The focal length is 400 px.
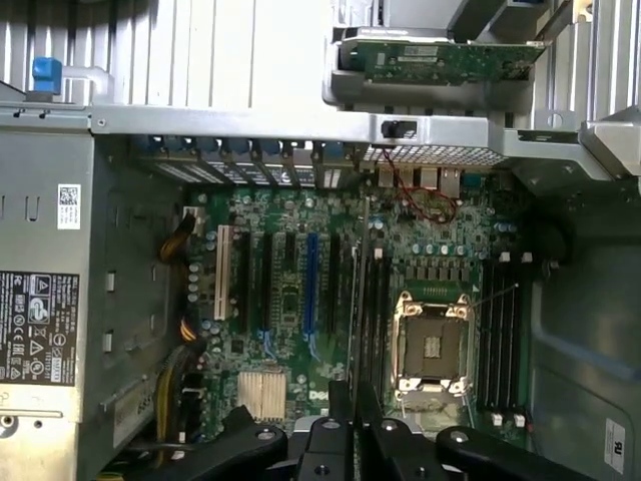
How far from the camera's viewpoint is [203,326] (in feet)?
1.191

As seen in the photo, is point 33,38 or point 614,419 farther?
point 33,38

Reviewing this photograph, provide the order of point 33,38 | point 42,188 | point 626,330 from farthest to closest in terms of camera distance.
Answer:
point 33,38 → point 626,330 → point 42,188

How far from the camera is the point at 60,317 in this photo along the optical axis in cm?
22.4

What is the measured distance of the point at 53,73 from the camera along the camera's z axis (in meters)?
0.229

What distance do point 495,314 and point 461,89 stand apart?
8.59 inches

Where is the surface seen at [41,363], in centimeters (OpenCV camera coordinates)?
(-16.0, 6.8, 22.4)

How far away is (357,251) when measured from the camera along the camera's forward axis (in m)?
0.362

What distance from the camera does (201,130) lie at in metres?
0.220

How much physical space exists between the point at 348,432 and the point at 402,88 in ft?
1.146

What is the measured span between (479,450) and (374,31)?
1.014 feet

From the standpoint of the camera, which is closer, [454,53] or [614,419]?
[614,419]

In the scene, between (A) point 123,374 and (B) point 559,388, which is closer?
(A) point 123,374

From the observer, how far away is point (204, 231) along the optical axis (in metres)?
0.371

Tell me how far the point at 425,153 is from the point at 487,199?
0.108 m

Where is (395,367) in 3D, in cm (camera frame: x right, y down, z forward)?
(7.1, 11.5, 37.0)

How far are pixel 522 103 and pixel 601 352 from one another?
24.7 centimetres

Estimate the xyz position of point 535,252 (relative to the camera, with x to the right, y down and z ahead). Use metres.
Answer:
(0.203, 0.006, 0.368)

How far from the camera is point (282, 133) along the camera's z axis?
0.220 metres

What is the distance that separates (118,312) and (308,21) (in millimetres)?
324

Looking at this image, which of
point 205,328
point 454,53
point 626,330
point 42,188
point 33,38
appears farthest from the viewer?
point 33,38

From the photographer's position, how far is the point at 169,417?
293 millimetres

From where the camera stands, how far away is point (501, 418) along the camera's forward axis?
13.96 inches
